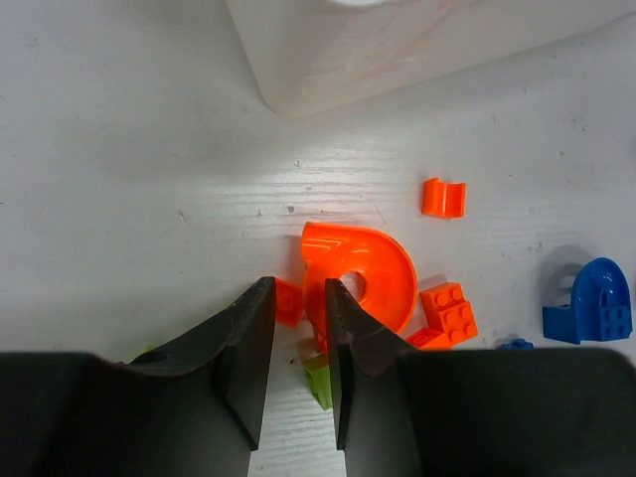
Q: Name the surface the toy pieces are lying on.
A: A white, scuffed flat surface
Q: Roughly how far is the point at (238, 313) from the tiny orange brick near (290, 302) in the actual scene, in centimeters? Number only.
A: 5.3
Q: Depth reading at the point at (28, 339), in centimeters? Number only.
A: 13.5
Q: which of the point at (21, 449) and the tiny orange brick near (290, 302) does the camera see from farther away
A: tiny orange brick near (290, 302)
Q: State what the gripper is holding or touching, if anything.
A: The gripper's fingers are open around part of a curved orange plastic piece, but it isn't clear whether they are touching it.
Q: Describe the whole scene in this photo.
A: Two dark gripper fingers reach in from the bottom of the view over a pale, slightly marked surface. Orange, blue and green plastic toy pieces are scattered there, including a curved orange piece with a hole in the middle and a blue arch-shaped piece. Part of a large whitish object with a rounded corner shows at the top.
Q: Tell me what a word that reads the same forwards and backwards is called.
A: A word that reads the same forwards and backwards is called a palindrome.
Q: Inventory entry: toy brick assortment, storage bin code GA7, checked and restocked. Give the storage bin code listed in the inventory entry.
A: The storage bin code is GA7.
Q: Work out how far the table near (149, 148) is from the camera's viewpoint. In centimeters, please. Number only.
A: 14.9
